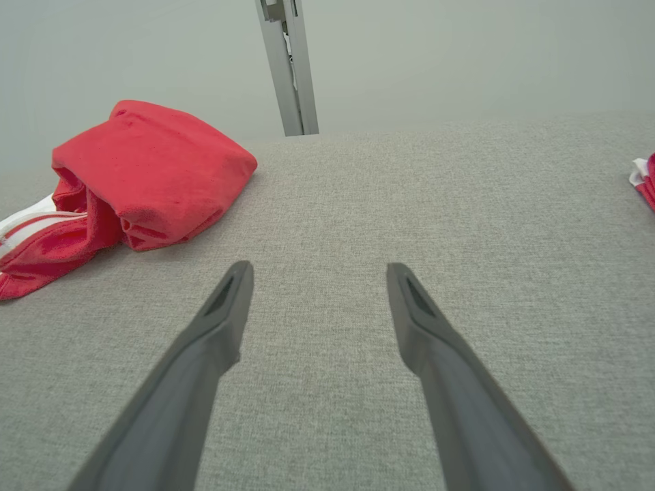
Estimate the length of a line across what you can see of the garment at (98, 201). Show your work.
Real size ≈ 9.1 cm
Edges: (59, 146), (133, 249)
Size in the image = √((133 - 59)² + (249 - 146)²) = 127 px
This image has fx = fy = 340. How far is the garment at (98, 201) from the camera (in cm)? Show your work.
Depth = focal length × real size / size in the image = 340 × 9.1 / 127 = 24.4 cm
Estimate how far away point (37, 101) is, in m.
0.750
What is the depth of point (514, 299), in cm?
18.0
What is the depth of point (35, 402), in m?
0.184
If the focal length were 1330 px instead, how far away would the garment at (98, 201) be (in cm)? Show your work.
Depth = focal length × real size / size in the image = 1330 × 9.1 / 127 = 95.3 cm
